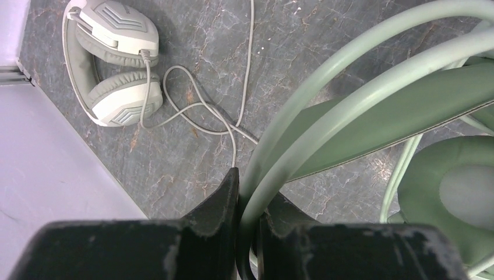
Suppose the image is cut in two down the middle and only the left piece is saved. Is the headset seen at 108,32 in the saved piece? yes
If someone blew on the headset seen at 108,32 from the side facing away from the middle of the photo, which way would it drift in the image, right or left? right
